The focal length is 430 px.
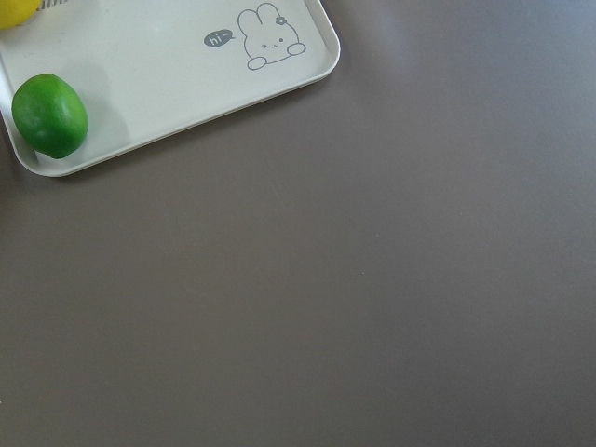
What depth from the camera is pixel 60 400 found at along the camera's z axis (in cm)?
34.8

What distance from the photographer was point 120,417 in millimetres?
350

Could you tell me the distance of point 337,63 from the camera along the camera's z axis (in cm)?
42.2

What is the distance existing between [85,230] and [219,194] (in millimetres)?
119

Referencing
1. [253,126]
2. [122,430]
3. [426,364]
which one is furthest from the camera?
[253,126]

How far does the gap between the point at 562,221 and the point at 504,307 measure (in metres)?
0.10

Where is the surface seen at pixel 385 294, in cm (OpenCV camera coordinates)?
(7.7, 6.1, 38.6)

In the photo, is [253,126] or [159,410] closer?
[159,410]

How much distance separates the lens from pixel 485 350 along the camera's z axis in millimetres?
384

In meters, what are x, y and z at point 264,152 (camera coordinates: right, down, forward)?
(-0.032, -0.068, 0.400)

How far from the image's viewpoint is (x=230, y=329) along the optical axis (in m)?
0.37

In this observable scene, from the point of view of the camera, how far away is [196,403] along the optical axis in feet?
1.17

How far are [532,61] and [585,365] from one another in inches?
11.76

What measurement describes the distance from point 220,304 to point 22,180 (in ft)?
0.67

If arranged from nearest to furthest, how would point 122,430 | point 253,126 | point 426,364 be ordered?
point 122,430 → point 426,364 → point 253,126

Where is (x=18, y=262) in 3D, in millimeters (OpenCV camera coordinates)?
(-237, 31, 365)

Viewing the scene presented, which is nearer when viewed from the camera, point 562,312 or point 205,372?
point 205,372

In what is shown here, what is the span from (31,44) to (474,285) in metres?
0.46

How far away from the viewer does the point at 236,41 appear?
41.6cm

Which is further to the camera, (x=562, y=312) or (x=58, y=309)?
(x=562, y=312)

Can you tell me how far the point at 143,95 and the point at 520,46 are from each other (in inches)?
14.87

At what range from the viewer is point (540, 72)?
0.44 meters

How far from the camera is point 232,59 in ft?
1.35
